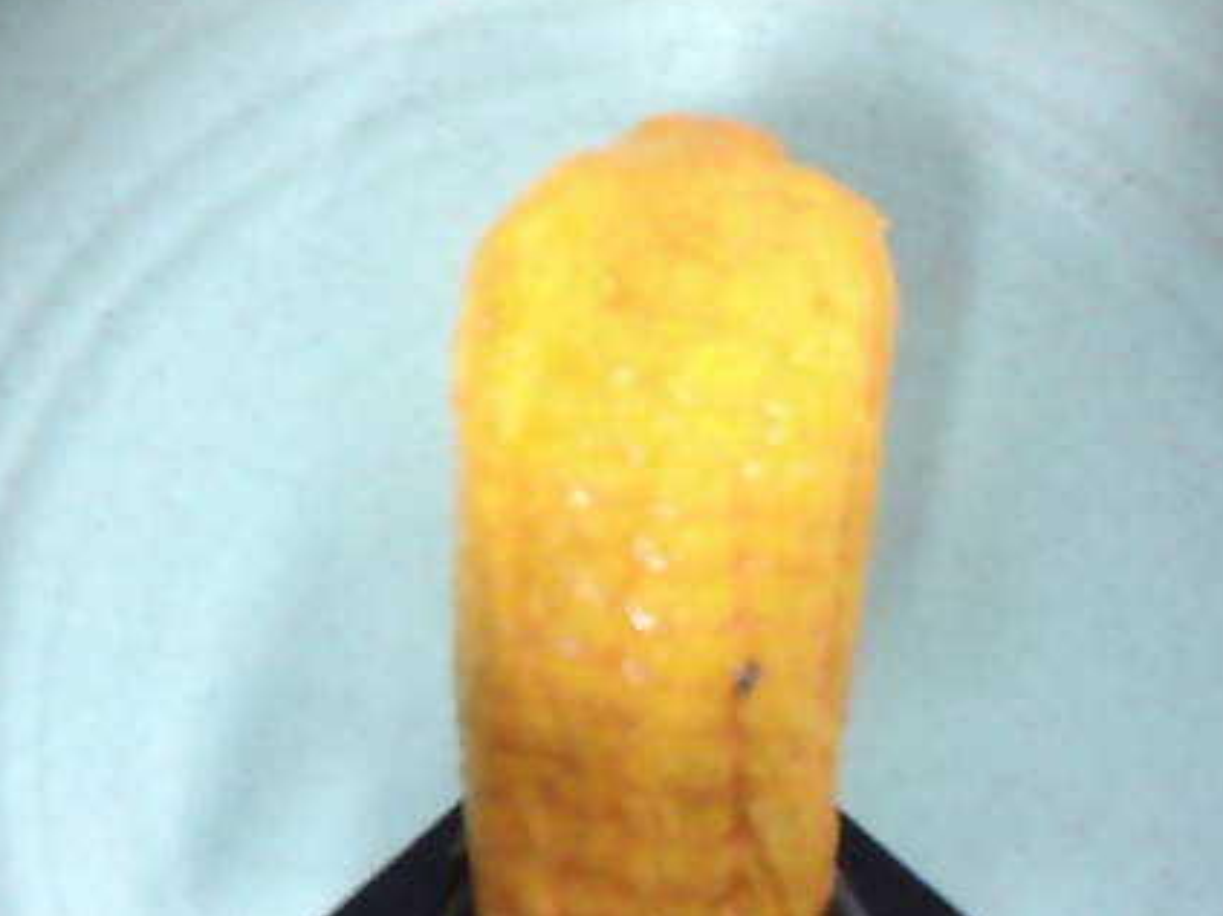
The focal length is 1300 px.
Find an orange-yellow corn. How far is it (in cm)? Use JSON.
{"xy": [683, 307], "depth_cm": 9.3}
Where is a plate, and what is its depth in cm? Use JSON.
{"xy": [79, 440], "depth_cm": 14.2}
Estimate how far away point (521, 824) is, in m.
0.097
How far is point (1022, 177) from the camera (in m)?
0.142
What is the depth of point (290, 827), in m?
0.145
